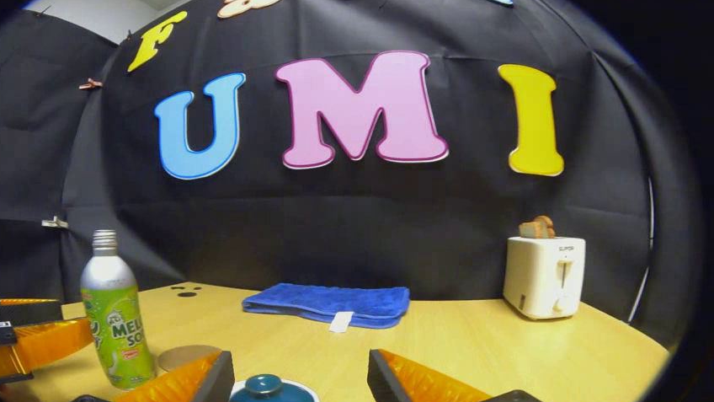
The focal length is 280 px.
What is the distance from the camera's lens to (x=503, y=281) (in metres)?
0.566

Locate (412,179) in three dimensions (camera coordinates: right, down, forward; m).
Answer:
(0.126, -0.057, 0.595)

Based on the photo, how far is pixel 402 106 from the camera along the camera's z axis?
22.81 inches

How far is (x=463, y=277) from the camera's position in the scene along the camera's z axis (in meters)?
0.588

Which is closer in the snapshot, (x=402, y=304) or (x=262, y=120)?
(x=402, y=304)

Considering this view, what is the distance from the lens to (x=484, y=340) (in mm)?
342

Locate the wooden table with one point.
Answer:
[516,367]

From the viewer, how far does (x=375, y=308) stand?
1.576ft

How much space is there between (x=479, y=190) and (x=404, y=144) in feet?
0.655

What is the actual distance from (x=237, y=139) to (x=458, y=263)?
2.166 ft

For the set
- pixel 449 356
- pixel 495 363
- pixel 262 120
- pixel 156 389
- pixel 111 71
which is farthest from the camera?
pixel 111 71

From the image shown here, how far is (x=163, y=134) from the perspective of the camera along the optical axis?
0.704m

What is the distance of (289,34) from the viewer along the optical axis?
633 millimetres

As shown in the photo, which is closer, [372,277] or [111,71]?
[372,277]

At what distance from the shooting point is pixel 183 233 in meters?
0.721

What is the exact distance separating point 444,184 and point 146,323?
2.322 feet

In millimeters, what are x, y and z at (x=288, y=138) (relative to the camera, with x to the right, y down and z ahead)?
(-163, -179, 641)

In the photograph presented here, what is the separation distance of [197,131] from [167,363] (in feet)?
2.339
